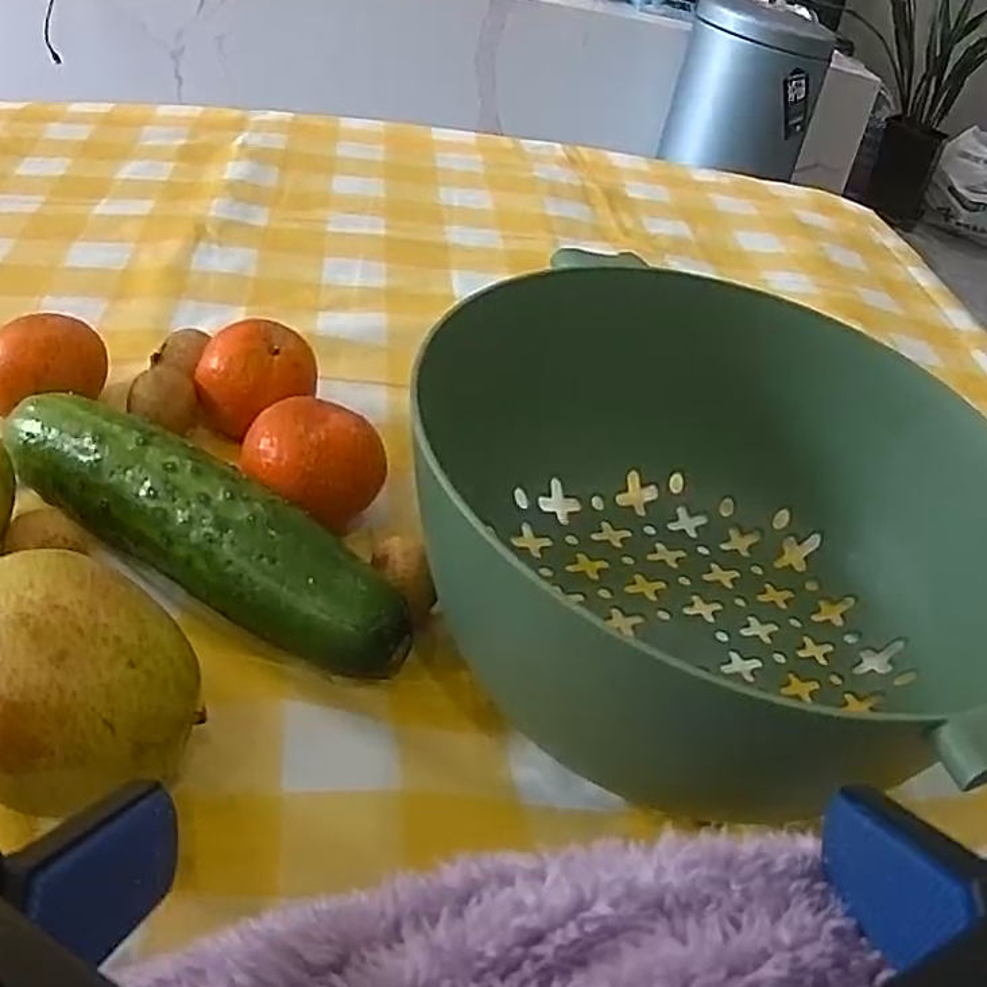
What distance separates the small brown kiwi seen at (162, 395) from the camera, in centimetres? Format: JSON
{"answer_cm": 32.1}
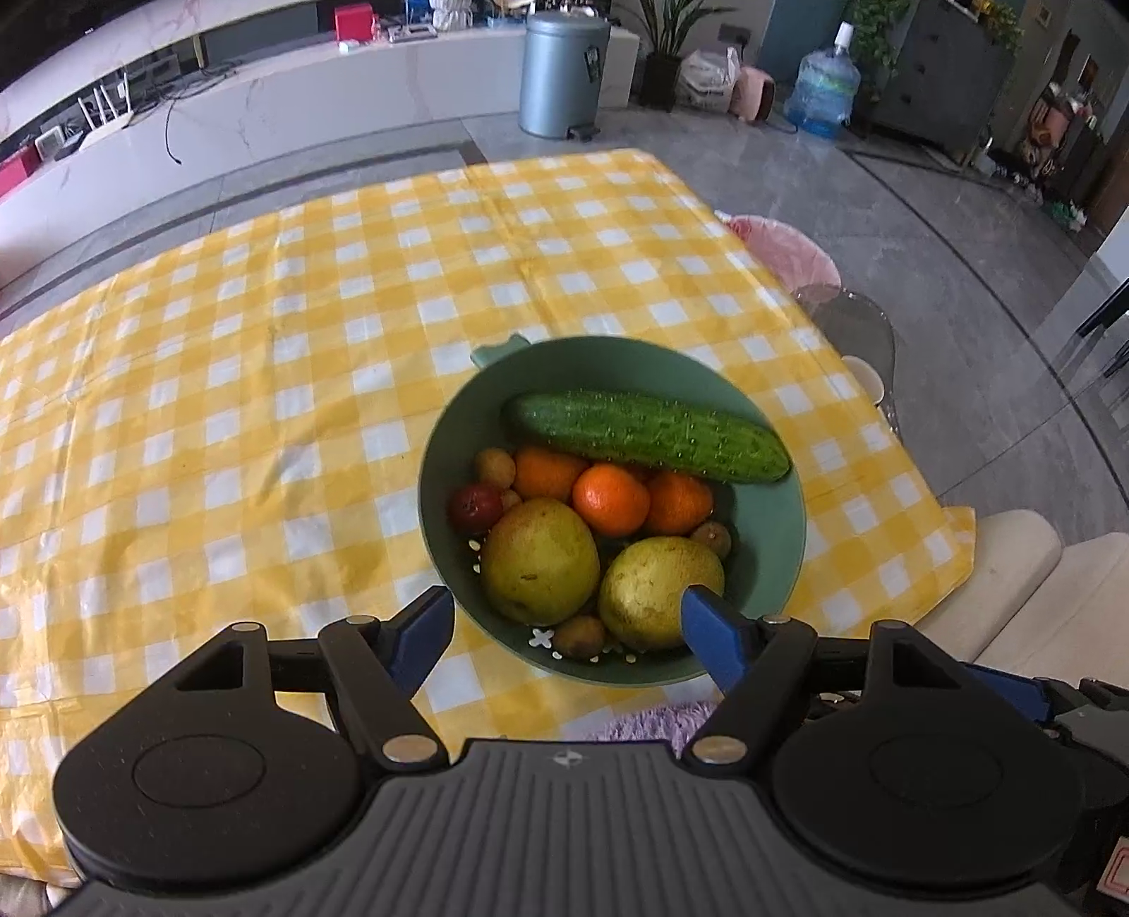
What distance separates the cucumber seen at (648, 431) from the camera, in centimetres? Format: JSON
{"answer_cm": 26.8}
